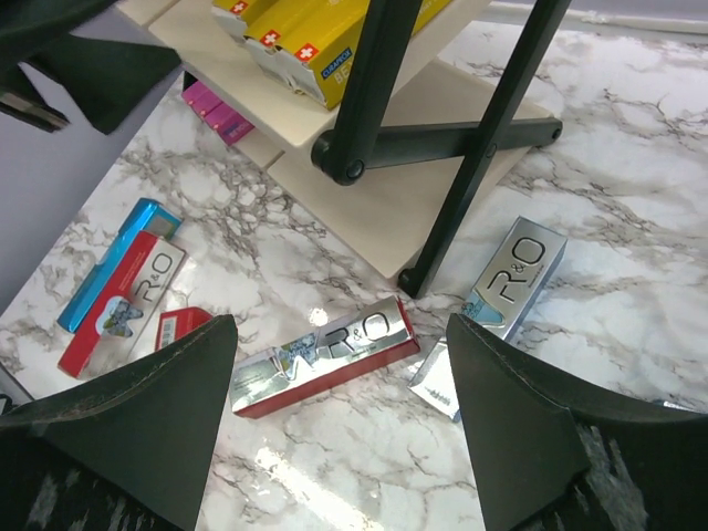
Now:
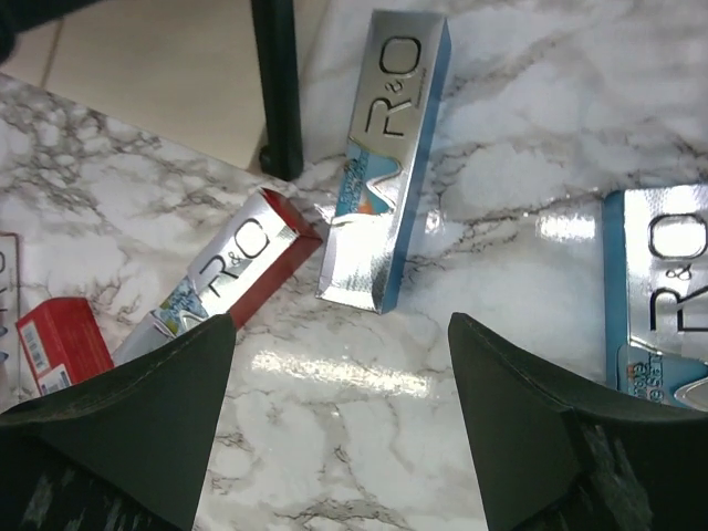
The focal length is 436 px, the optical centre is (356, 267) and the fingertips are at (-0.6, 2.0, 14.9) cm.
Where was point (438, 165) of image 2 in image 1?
[527, 331]
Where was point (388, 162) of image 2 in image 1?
[496, 315]
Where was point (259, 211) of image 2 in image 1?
[389, 311]
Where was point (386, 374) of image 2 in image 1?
[431, 473]
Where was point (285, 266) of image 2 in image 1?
[384, 357]
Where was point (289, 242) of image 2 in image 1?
[401, 341]
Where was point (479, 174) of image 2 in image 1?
[556, 349]
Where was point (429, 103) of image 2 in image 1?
[538, 288]
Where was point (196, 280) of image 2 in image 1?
[320, 339]
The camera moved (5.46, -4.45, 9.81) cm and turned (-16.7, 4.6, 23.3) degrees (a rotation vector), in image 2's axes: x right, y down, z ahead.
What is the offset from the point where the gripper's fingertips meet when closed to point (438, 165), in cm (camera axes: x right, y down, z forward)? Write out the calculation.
Same point in image 1: (527, 331)
Lens distortion: small
Without the rotation = (527, 331) rotated by (16.7, -4.6, -23.3) degrees = (477, 141)
Shift in x = 477 - 438 = 39 px
Pixels from centre = 477 - 356 = 121 px
Depth = (focal length * move right - pixels from centre * move ahead) / shift = (436 * 5.46 - 121 * 9.81) / 39 = (2380.56 - 1187.01) / 39 = 1193.55 / 39 = 30.6 cm
Right of the camera = (x - centre x) * depth / focal length = (438 - 356) * 30.6 / 436 = 5.8 cm
Down from the camera = (y - centre y) * depth / focal length = (165 - 267) * 30.6 / 436 = -7.2 cm
Offset = (right, down, depth) - fingertips = (5.8, -7.2, 30.6) - (-0.6, 2.0, 14.9) = (6.4, -9.2, 15.7) cm
Would closing now pinch that exact spot? no
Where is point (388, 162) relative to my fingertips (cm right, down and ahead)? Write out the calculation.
Same point in image 1: (496, 315)
Lens distortion: small
Without the rotation = (496, 315) rotated by (16.7, -4.6, -23.3) degrees = (444, 137)
Shift in x = 444 - 388 = 56 px
Pixels from centre = 444 - 356 = 88 px
Depth = (focal length * move right - pixels from centre * move ahead) / shift = (436 * 5.46 - 88 * 9.81) / 56 = (2380.56 - 863.28) / 56 = 1517.28 / 56 = 27.1 cm
Right of the camera = (x - centre x) * depth / focal length = (388 - 356) * 27.1 / 436 = 2.0 cm
Down from the camera = (y - centre y) * depth / focal length = (162 - 267) * 27.1 / 436 = -6.5 cm
Offset = (right, down, depth) - fingertips = (2.0, -6.5, 27.1) - (-0.6, 2.0, 14.9) = (2.6, -8.5, 12.2) cm
Would closing now pinch that exact spot? no
